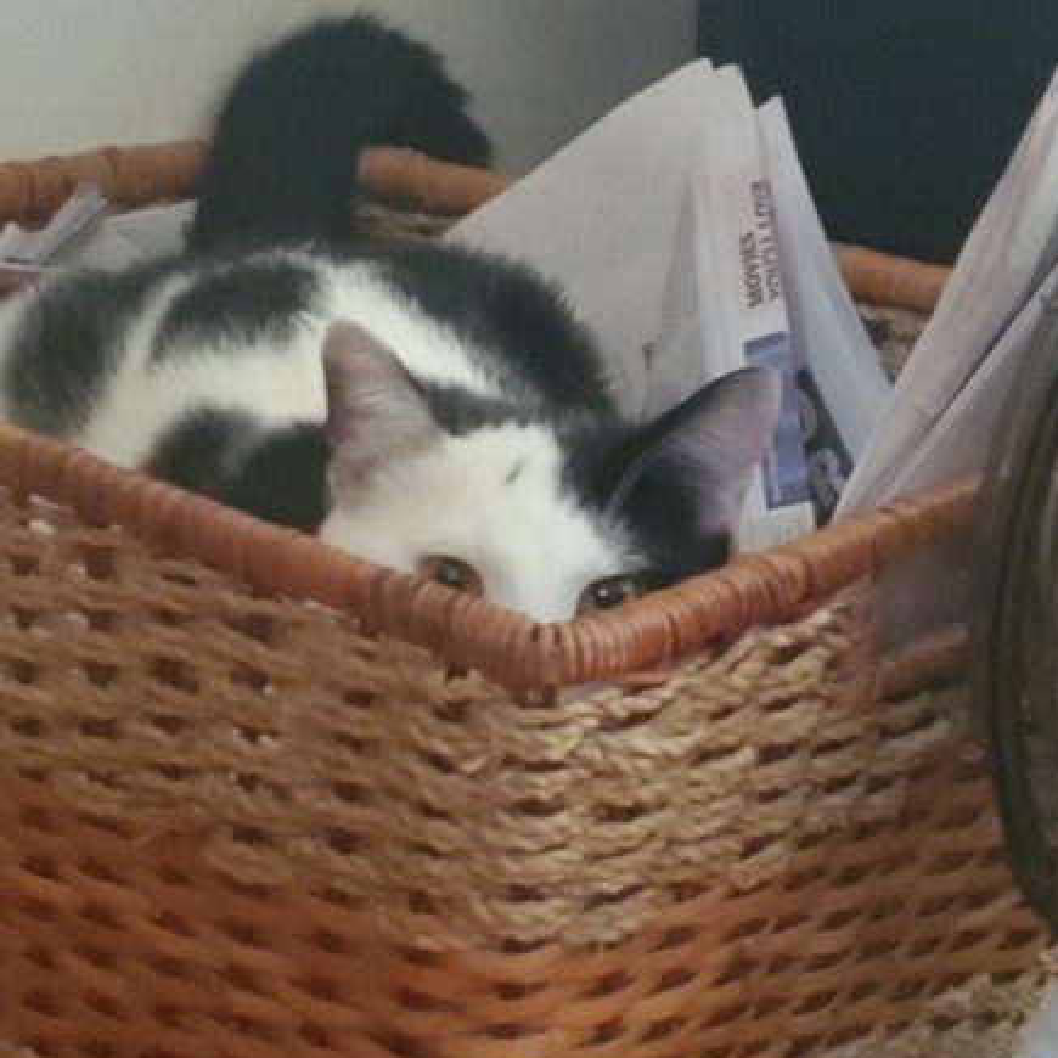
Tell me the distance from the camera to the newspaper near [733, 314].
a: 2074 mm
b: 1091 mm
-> b
